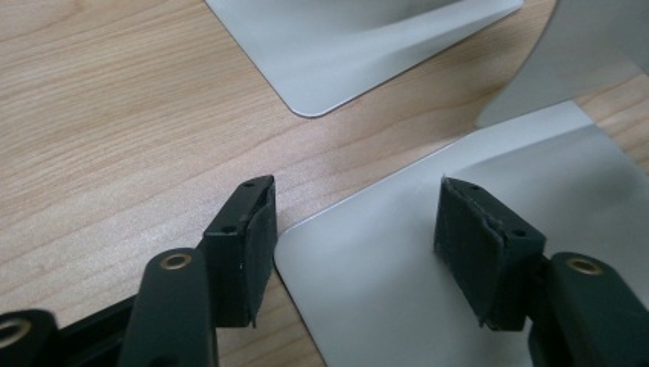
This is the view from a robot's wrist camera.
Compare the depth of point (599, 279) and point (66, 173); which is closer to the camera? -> Point (599, 279).
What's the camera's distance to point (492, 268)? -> 7.0 centimeters.
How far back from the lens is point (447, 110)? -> 13.7 centimeters.
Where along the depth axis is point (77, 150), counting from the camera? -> 11.7 centimeters.
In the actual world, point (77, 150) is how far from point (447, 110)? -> 14.1 centimeters.
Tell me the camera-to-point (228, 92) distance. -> 13.2 centimeters.
